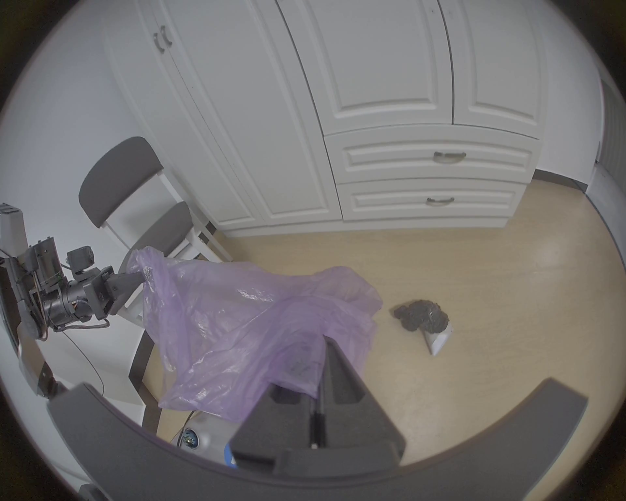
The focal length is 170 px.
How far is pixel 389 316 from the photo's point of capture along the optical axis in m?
0.501

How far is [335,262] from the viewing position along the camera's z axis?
70.7 centimetres

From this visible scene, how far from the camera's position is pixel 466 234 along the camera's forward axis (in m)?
0.580

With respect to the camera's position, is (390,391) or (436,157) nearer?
(390,391)

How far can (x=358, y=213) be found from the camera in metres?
0.688

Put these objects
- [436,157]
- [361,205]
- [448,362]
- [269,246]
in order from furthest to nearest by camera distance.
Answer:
[269,246] → [361,205] → [436,157] → [448,362]

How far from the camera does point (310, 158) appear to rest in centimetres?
53.9

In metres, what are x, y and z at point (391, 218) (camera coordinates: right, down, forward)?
(0.336, -0.140, 0.674)

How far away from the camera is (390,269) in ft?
1.988

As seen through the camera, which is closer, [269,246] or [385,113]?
[385,113]

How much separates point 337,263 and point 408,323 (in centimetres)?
36.0

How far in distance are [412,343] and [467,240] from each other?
0.501 meters

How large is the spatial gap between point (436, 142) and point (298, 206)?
22.38 inches

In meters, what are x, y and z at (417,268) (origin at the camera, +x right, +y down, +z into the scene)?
(0.397, 0.065, 0.572)

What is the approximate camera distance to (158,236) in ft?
1.357

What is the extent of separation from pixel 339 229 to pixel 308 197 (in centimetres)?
22.5

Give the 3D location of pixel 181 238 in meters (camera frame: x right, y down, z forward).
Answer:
(-0.332, -0.031, 0.362)

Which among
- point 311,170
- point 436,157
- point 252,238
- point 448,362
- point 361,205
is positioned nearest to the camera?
point 448,362

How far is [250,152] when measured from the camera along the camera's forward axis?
21.75 inches

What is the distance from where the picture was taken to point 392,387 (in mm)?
367

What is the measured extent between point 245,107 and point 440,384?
102.0cm

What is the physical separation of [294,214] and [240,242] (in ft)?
1.466
